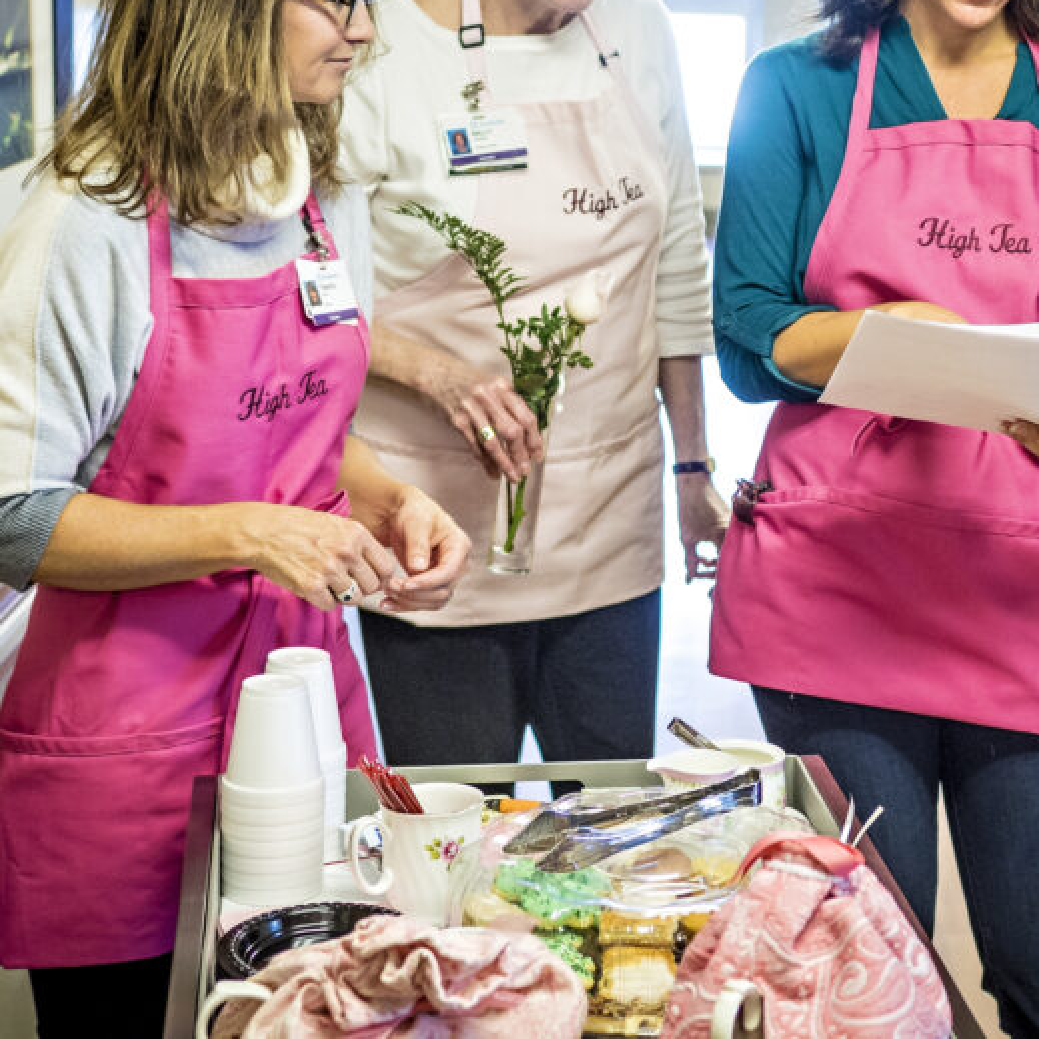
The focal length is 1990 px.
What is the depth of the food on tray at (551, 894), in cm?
144.8
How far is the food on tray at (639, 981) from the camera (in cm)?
136.2
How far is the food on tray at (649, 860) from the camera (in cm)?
149.0
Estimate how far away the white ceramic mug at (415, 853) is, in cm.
151.0
